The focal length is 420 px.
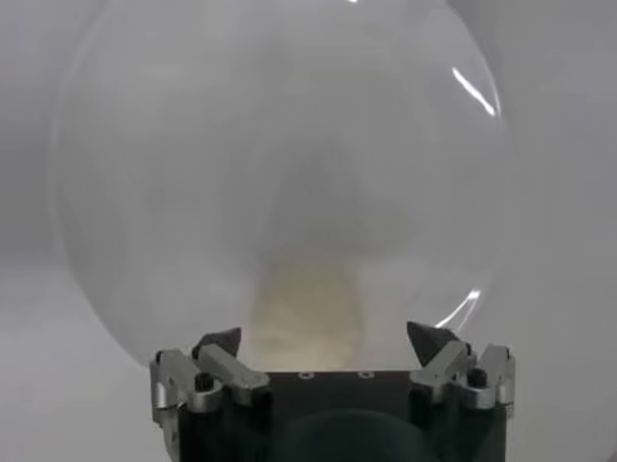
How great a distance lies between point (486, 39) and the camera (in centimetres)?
32.7

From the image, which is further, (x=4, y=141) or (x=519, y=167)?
(x=519, y=167)

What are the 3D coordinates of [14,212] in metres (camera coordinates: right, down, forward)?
(-0.175, -0.011, 0.244)

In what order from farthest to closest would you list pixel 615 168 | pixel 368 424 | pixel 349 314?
1. pixel 615 168
2. pixel 349 314
3. pixel 368 424

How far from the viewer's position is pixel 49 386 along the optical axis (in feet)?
0.837

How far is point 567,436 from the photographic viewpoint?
1.263 ft

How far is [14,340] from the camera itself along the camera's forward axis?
24.8cm

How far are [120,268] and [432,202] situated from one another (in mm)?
225

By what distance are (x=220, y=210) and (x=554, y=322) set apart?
0.311 meters

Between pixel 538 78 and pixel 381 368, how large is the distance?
0.269 meters

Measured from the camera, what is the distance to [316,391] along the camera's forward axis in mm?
154

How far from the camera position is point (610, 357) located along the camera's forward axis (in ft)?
1.288

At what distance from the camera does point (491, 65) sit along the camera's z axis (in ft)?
1.080

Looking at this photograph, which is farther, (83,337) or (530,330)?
(530,330)

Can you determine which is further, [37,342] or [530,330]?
[530,330]

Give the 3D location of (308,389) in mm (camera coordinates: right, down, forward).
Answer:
(0, 60, 155)

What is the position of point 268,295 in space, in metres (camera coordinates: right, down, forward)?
(-0.028, 0.045, 0.288)

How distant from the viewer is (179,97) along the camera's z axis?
257 mm

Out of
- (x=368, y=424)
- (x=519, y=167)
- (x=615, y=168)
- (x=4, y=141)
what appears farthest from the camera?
(x=615, y=168)

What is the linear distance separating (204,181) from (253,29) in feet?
0.335

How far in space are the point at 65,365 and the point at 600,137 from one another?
45.9 centimetres

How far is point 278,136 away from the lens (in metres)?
0.282

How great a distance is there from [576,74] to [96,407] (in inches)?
17.79
